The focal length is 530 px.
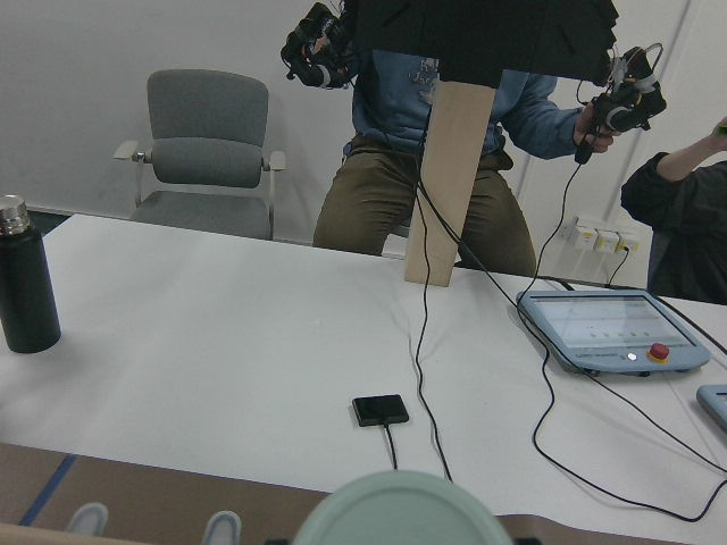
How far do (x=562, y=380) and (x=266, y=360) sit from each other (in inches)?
19.15

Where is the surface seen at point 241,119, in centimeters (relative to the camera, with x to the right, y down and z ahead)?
(-48.0, -61.0, 207.5)

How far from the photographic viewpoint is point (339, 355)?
33.61 inches

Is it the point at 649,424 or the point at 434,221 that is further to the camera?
the point at 434,221

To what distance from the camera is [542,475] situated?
27.51 inches

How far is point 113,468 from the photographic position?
0.51 metres

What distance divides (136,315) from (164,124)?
136.7cm

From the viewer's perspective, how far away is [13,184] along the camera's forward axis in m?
2.42

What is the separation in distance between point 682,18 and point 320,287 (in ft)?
6.49

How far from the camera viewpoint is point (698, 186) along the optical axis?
4.449 ft

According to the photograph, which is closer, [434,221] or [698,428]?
[698,428]

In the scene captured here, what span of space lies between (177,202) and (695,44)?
2.14 meters

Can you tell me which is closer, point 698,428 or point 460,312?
point 698,428

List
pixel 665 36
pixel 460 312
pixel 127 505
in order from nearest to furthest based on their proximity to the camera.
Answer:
pixel 127 505 → pixel 460 312 → pixel 665 36

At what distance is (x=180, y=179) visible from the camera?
2082 millimetres

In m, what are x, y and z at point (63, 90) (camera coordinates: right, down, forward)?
(-1.253, -0.770, 2.192)

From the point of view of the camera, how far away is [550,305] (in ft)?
3.35

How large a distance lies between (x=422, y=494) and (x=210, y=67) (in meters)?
2.26

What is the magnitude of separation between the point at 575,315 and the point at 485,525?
3.024 feet

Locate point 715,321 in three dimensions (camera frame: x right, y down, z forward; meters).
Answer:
(0.736, 0.099, 1.100)

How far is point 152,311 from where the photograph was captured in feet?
2.92

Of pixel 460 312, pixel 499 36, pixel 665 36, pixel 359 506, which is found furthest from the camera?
pixel 665 36

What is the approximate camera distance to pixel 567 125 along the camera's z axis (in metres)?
1.15
